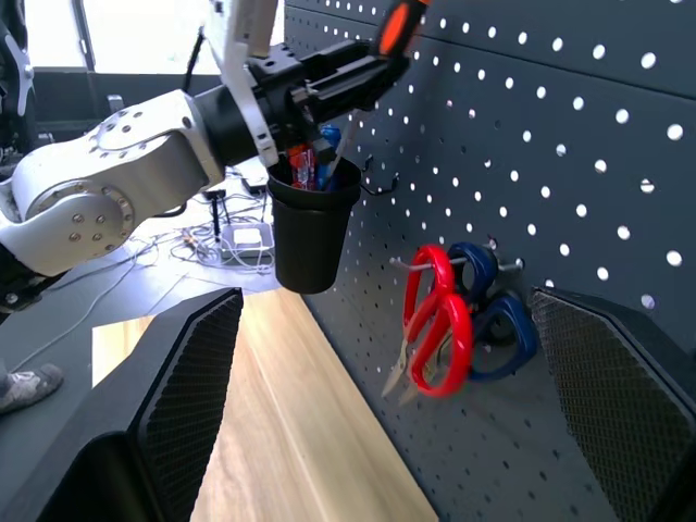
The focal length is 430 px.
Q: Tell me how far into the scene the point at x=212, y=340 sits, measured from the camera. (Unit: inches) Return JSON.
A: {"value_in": 3.3}
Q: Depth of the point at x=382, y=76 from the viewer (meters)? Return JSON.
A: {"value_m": 0.264}
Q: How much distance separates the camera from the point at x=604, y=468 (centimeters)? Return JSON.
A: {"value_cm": 7.7}
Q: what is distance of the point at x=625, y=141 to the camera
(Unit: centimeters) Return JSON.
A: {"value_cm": 18.3}
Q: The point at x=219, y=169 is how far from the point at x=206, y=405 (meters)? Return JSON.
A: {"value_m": 0.210}
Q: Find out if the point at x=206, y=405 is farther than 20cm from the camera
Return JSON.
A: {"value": false}
